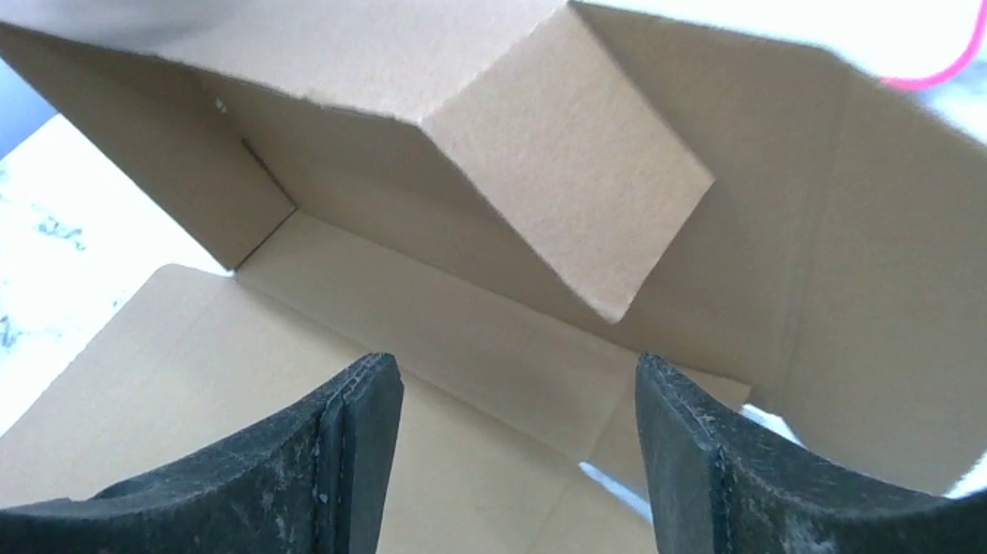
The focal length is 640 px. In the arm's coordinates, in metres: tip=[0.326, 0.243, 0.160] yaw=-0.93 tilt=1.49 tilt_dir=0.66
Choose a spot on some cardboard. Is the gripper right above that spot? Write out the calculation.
Cardboard: pixel (514, 188)
Going straight down, the gripper lands at: (604, 528)
Error right in the picture ≈ 0.008 m, ignoring height (the point only appears left of the landing spot because of the viewpoint)
Error up in the picture ≈ 0.024 m
Picture right, in the arm's axes = (cos(yaw), sin(yaw)) = (cos(-0.93), sin(-0.93)) = (0.598, -0.802)
Picture up, in the arm's axes = (-sin(yaw), cos(yaw)) = (0.802, 0.598)
Move = error right × picture right + error up × picture up = 0.008 × (0.598, -0.802) + 0.024 × (0.802, 0.598) = (0.024, 0.008) m
Target = tip + move = (0.326, 0.243) + (0.024, 0.008) = (0.350, 0.251) m
Distance to move = √(0.024² + 0.008²) = 0.025 m
Lined up (within 0.02 m)? 0.025 ≥ 0.02, so no
